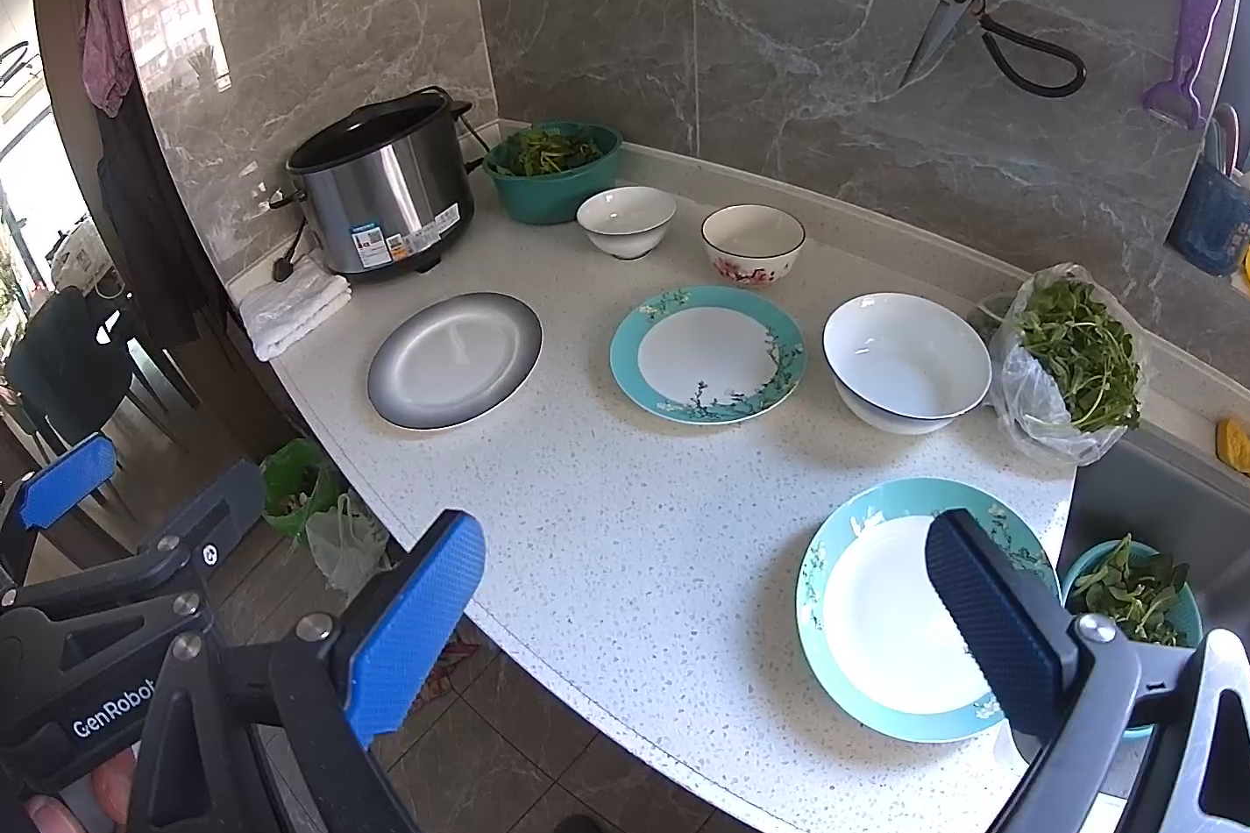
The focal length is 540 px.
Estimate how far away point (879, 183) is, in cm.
58.7
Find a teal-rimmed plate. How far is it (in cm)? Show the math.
Position in the image: (699, 355)
Opposite edges: (610, 355), (806, 355)
Size in the image = 806 − 610 = 196 px
Actual size ≈ 18.7 cm
Depth = focal length × actual size ÷ size in the image = 540 × 18.7 ÷ 196 = 51.5 cm
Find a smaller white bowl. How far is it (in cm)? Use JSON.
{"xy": [625, 209], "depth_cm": 65.8}
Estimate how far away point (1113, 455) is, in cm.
49.0
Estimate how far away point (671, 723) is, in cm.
29.2
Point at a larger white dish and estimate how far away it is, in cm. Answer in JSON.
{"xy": [908, 355], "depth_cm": 50.9}
